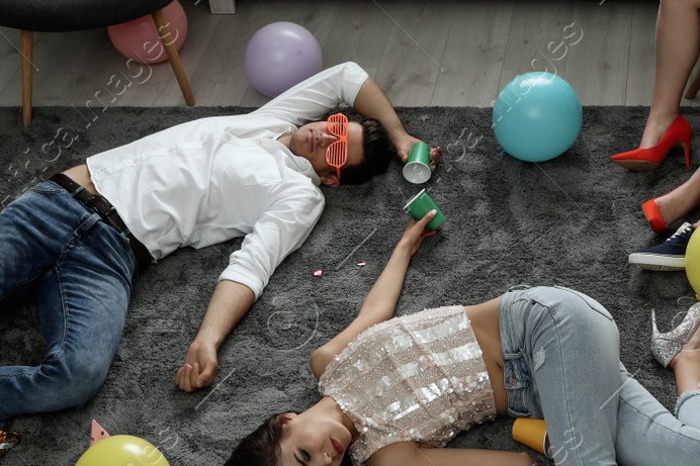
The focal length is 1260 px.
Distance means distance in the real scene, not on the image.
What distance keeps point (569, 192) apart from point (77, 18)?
4.31 feet

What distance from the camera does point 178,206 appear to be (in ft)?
9.35

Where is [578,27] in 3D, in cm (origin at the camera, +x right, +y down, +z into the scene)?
(66, -59, 357)

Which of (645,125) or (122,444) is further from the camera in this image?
(645,125)

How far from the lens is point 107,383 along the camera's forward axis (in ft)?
8.67

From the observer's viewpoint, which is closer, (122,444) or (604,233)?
(122,444)

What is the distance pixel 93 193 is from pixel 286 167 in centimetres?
43

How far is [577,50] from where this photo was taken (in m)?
3.48

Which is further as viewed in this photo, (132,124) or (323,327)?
(132,124)

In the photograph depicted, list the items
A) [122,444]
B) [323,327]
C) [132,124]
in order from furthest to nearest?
[132,124]
[323,327]
[122,444]

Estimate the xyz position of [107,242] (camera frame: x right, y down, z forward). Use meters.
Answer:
(-0.51, 0.02, 2.77)

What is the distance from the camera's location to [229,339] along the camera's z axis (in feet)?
8.85

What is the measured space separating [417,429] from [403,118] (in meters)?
1.19

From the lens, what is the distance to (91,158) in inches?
113

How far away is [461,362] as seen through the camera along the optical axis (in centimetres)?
229

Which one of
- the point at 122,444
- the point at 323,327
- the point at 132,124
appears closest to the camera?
the point at 122,444

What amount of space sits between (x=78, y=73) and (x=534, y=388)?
1883 mm

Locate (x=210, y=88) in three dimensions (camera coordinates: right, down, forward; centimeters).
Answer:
(-38, -40, 351)

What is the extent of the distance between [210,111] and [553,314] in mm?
1480

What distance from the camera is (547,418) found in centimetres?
219

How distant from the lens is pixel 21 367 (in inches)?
101

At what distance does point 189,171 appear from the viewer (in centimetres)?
284

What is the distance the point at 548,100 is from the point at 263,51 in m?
0.83
